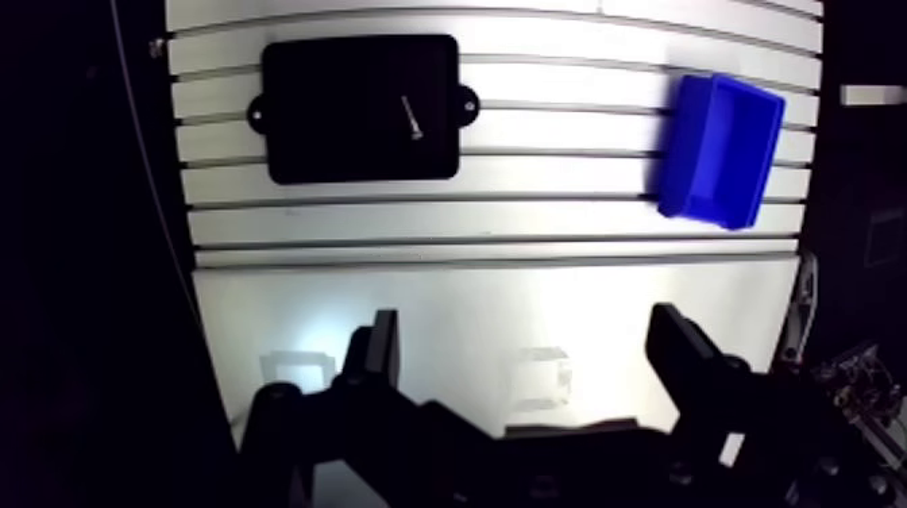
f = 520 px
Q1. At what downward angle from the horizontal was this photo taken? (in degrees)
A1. 70°

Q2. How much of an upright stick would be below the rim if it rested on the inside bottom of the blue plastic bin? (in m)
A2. 0.072 meters

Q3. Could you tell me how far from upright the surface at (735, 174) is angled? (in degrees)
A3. 10°

